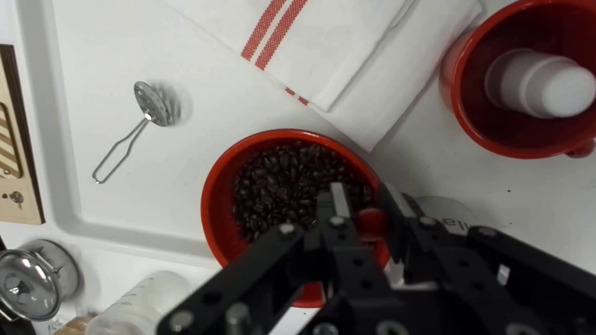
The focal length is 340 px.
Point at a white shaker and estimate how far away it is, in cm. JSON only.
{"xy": [538, 85], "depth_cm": 20.3}
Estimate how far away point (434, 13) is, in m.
0.26
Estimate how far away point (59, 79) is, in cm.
35.4
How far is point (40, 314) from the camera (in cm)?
41.8
